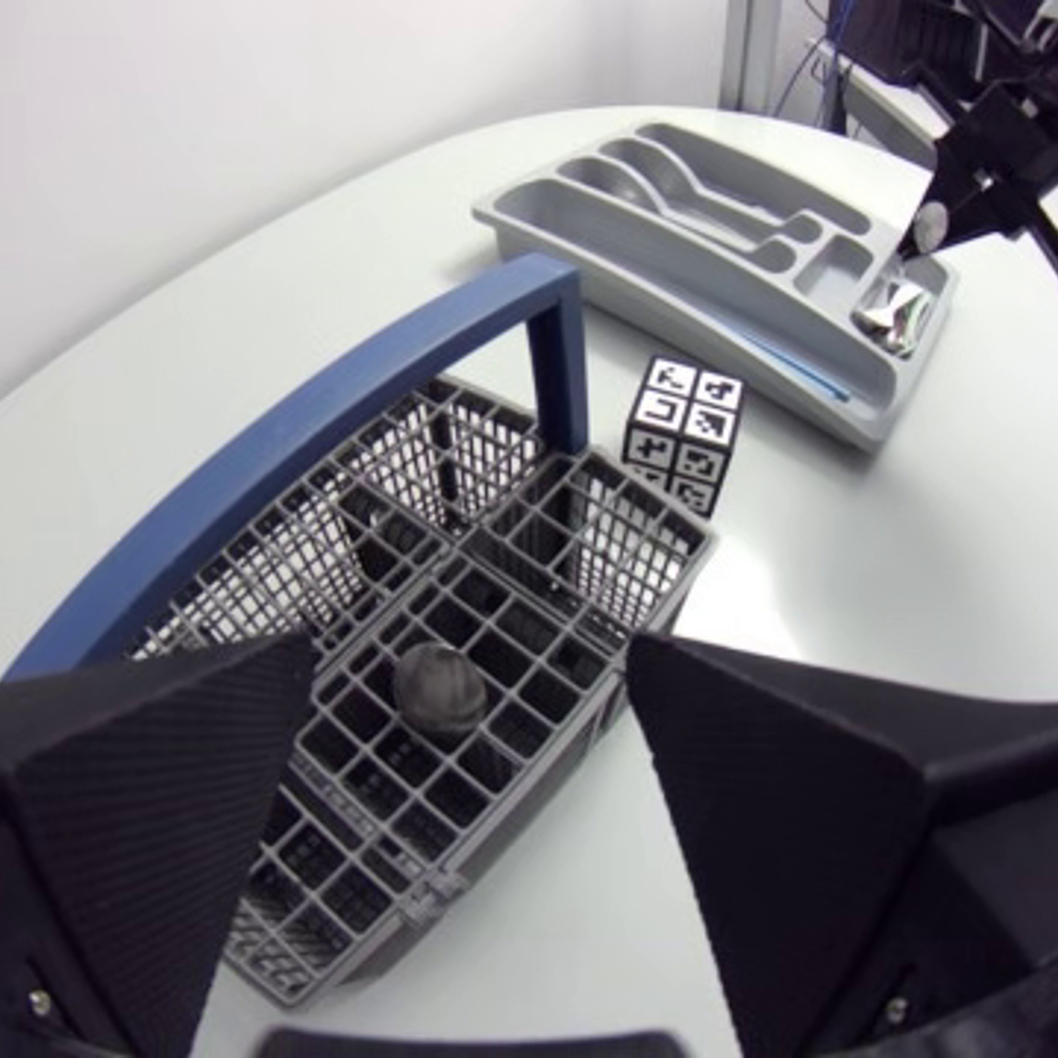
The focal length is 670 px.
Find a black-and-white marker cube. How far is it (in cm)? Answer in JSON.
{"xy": [689, 401], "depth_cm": 35.2}
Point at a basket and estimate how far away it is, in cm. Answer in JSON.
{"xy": [512, 562], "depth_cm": 23.9}
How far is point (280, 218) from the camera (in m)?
0.64
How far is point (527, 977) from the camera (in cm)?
23.3
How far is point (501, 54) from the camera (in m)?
0.74
